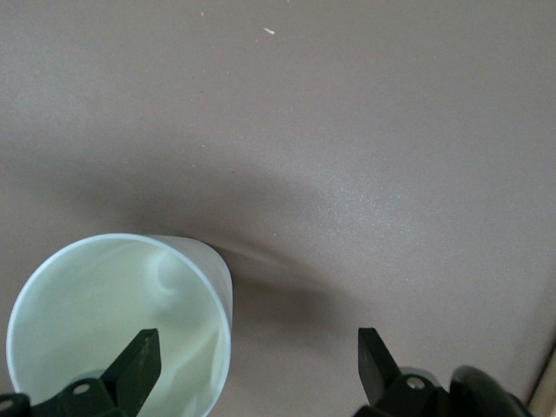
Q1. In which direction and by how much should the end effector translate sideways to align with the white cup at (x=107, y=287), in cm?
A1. left by 7.4

